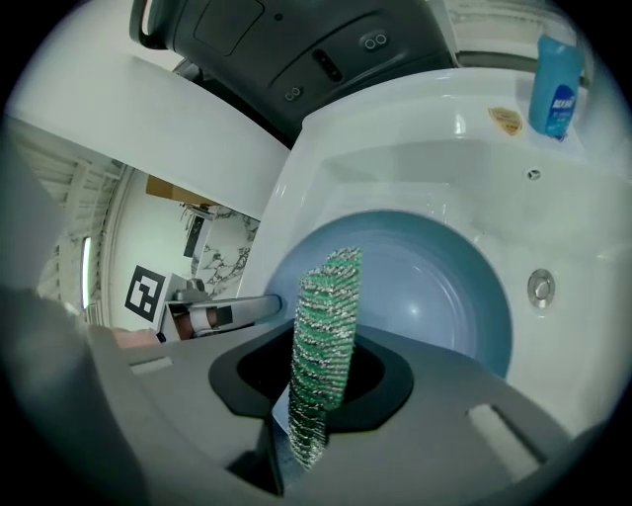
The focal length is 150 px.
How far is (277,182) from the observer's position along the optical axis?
24.4cm

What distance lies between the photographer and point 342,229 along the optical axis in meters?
0.172

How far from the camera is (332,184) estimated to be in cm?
23.8

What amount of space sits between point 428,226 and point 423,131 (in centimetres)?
11.0

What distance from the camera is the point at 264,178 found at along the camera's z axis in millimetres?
417

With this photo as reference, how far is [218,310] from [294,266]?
0.104 metres

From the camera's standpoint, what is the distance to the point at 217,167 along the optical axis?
317 mm

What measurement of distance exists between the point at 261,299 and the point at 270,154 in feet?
1.407

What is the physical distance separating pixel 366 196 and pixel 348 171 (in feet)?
0.165

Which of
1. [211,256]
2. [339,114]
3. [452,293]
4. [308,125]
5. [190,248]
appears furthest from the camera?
[190,248]

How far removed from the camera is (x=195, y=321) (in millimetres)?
119

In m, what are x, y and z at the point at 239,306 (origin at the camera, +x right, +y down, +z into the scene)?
(-0.086, 0.066, 0.147)

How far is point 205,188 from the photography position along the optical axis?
31.6 cm

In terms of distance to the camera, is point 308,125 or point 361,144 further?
point 308,125

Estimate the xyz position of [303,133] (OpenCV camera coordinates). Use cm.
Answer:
(-2.6, -21.9, 24.7)

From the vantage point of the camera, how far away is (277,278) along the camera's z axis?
0.196 metres

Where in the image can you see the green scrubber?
(326, 327)

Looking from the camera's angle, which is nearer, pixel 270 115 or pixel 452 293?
pixel 452 293
